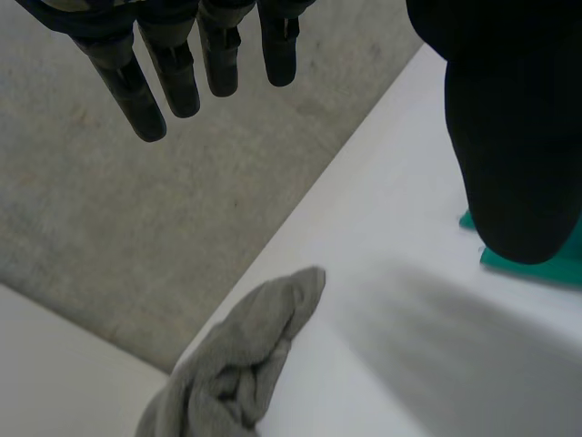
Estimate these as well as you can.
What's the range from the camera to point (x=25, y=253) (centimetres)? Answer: Around 62.3 centimetres.
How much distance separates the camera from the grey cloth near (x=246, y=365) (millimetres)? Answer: It's 379 millimetres away.
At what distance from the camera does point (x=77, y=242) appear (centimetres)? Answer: Around 64.2 centimetres.
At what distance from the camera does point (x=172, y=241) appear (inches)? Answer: Close to 27.0 inches.
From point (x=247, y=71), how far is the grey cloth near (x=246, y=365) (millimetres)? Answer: Around 523 millimetres, point to point.
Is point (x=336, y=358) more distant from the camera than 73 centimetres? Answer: no
